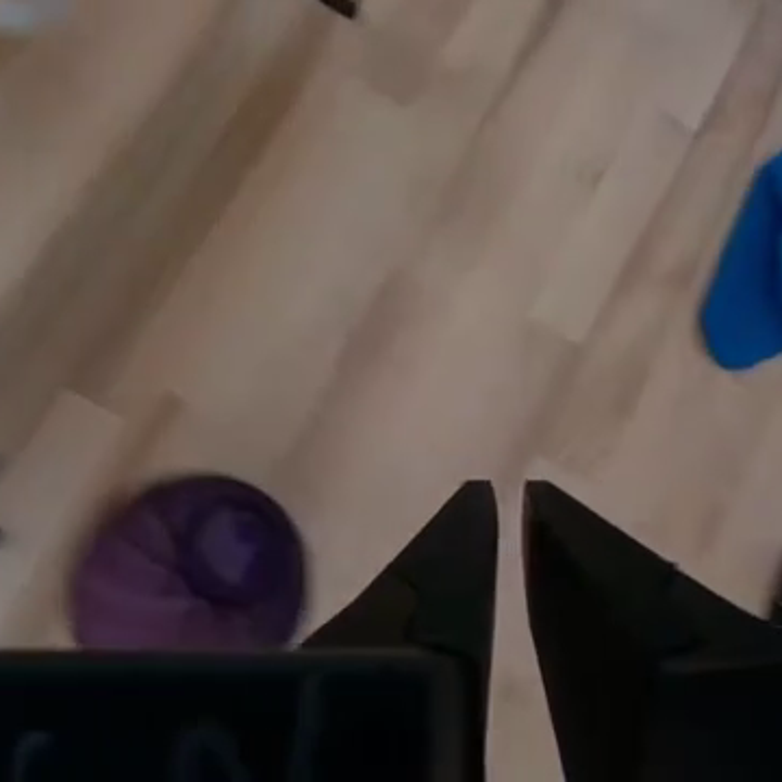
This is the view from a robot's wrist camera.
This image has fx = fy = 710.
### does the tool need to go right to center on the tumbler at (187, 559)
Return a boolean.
False

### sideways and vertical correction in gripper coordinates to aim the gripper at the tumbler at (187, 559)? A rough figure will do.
You'd move 16 cm to the left and 17 cm down.

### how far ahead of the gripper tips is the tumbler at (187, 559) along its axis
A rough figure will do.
26 cm ahead.

